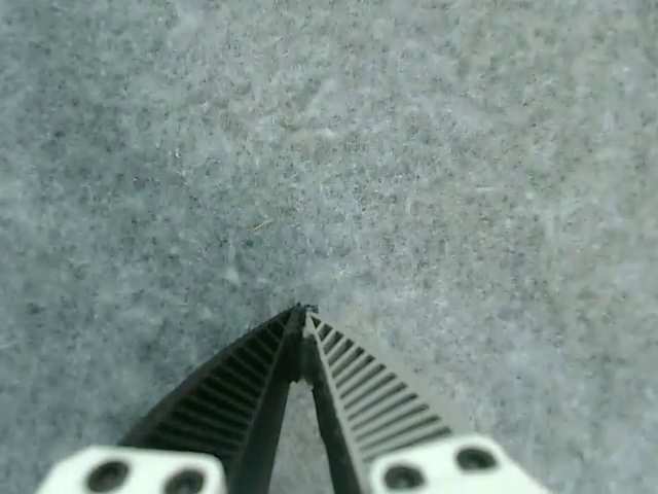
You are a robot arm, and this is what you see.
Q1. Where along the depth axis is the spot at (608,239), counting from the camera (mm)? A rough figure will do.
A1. 137

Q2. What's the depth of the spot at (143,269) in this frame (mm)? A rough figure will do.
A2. 137

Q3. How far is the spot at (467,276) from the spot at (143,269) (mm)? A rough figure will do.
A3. 95

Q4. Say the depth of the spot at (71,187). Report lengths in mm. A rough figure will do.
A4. 140

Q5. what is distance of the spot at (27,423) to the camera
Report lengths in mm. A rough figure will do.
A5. 132

